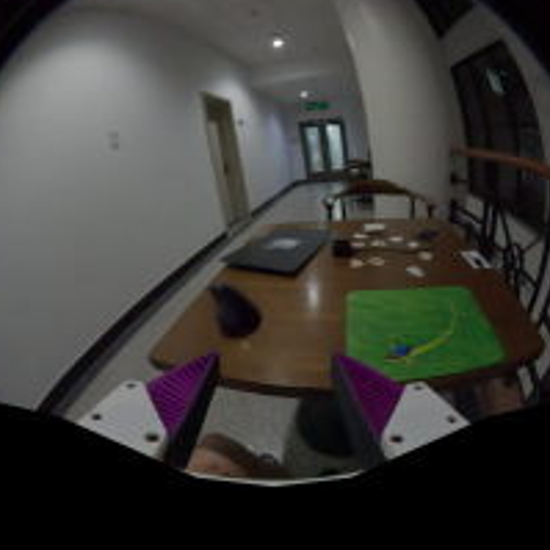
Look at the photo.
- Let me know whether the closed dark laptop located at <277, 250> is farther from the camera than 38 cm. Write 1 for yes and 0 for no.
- 1
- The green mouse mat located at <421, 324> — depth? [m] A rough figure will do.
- 0.32 m
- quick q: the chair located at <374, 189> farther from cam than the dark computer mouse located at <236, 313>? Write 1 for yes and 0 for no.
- 1
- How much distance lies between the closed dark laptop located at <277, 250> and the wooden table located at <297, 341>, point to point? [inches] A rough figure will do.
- 13 in
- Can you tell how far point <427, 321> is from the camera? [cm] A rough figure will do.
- 33 cm
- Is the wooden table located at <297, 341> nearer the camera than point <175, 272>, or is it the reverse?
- the wooden table located at <297, 341>
